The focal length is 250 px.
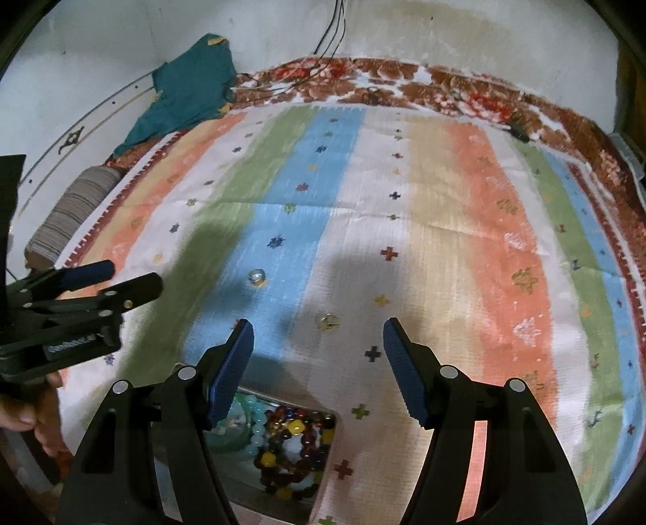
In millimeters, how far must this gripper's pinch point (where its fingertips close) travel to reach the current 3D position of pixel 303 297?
139

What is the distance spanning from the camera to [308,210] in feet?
1.110

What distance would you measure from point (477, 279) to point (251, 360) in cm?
26.5

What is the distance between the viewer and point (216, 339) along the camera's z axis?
245 mm

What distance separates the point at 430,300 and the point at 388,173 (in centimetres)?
22.3

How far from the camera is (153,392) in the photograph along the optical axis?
0.064 m

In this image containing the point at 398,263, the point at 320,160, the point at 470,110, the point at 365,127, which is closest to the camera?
the point at 398,263

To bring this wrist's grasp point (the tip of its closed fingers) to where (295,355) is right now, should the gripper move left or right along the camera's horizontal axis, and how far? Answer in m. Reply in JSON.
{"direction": "left", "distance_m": 0.027}

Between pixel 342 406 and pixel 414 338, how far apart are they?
9.5 centimetres

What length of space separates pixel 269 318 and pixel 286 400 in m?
0.090

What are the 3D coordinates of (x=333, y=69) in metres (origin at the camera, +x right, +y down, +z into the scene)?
(0.039, -0.688, 0.682)

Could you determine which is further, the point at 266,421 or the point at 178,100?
the point at 178,100

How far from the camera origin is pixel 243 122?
0.559 metres

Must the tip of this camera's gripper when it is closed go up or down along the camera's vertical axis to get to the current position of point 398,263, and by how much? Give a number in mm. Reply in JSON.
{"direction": "up", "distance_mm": 37}

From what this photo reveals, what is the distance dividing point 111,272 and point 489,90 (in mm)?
989

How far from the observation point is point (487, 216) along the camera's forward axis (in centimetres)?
30.0

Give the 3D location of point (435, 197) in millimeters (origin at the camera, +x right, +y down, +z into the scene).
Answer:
(165, -98, 329)

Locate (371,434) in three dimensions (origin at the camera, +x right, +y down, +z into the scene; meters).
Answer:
(0.043, 0.148, 0.176)

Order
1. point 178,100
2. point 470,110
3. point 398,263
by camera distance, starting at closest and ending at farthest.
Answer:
point 398,263
point 470,110
point 178,100

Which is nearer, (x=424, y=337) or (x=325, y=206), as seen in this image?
(x=424, y=337)

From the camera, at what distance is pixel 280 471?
158 millimetres

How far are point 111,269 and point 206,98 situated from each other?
30.24 inches

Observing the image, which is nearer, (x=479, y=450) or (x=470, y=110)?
(x=479, y=450)

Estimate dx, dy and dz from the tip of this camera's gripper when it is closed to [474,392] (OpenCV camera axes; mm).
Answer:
(49, 6, -67)

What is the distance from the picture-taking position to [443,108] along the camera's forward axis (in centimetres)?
52.1

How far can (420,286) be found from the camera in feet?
0.833

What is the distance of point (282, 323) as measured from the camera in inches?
9.93
